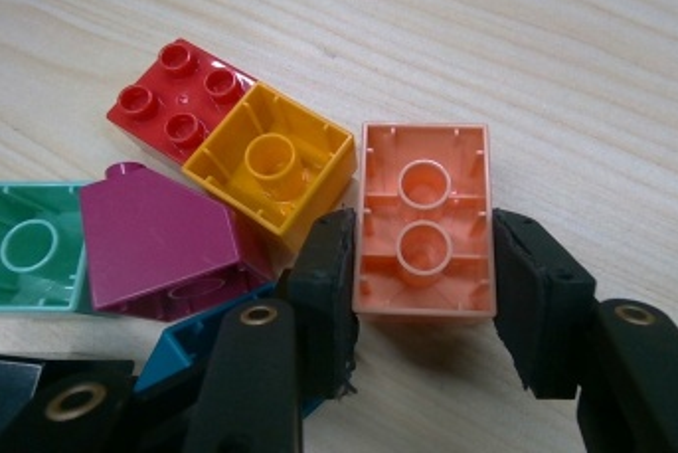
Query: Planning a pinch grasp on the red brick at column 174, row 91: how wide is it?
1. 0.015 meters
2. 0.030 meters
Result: 2
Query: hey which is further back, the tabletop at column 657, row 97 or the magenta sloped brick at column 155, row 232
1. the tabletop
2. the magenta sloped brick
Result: 1
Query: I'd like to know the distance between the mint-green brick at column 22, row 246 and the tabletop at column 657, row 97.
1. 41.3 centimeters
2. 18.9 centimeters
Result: 2
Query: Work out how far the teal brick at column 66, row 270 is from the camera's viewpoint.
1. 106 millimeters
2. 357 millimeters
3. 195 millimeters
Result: 1
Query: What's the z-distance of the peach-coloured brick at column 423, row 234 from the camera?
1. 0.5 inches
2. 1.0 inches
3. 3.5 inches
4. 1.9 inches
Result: 3
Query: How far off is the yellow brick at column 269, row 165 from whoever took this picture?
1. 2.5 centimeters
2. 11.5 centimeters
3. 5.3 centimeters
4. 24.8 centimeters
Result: 2
